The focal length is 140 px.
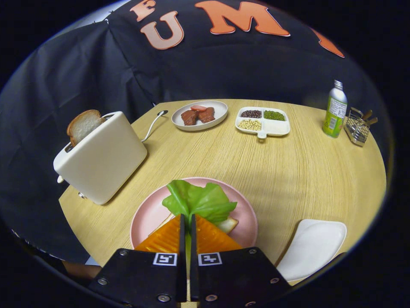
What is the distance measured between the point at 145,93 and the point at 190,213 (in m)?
1.095

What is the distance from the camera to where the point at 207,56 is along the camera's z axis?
0.540 m

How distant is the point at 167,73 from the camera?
0.750 meters

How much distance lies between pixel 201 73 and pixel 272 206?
761mm

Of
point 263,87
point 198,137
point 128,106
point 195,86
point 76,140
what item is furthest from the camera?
point 128,106

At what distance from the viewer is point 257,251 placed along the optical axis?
0.203ft

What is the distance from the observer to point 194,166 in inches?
12.68

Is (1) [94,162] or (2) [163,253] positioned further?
(1) [94,162]

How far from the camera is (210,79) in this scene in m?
0.659

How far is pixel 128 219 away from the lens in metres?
0.234

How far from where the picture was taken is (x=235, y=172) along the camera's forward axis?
0.922 feet

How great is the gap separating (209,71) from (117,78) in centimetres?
67.6

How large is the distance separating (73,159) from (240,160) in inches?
13.69

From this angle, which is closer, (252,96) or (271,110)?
(271,110)

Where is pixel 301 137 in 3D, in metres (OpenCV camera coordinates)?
(0.260, -0.053, 0.310)

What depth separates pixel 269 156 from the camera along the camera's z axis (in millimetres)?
293

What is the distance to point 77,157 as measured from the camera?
7.24 inches

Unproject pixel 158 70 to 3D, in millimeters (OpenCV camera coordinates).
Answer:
(-292, -655, 756)

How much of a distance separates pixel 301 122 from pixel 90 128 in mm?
562

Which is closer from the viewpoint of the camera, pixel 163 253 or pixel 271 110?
pixel 163 253

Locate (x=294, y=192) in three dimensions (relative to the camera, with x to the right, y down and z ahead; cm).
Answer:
(16.7, 7.7, 21.0)

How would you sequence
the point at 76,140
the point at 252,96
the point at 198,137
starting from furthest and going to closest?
the point at 252,96 > the point at 198,137 > the point at 76,140

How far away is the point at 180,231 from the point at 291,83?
69.5 cm
